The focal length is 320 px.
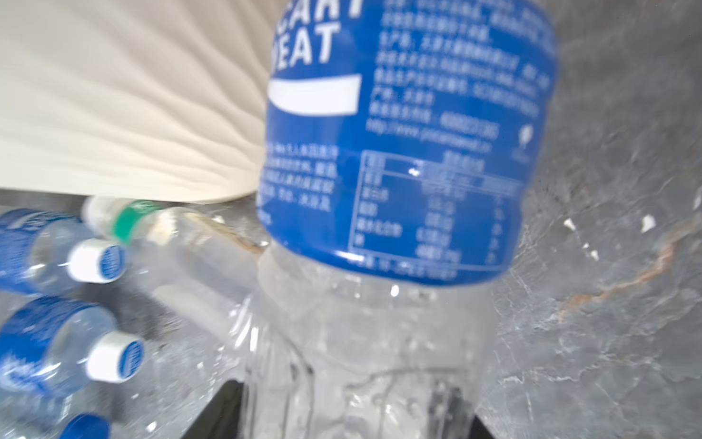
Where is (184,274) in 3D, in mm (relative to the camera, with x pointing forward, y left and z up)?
(211, 113, -35)

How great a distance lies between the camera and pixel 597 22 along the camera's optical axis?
0.773 feet

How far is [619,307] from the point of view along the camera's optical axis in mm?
224

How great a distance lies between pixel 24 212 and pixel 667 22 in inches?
19.26

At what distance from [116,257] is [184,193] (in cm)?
9.6

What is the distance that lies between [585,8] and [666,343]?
22.2cm

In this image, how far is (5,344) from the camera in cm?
21.4

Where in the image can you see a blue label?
(405,125)

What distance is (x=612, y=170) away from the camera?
22.9 cm

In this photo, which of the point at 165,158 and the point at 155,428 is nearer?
the point at 165,158

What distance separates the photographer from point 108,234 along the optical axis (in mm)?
228

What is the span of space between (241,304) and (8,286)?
18.4 cm

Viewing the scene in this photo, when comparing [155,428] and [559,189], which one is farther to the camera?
[155,428]

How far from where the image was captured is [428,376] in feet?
0.202

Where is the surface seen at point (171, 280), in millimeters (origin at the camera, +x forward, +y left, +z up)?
(214, 123, -39)

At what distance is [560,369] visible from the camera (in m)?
0.226

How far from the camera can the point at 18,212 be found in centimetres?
23.7

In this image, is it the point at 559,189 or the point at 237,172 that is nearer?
the point at 237,172
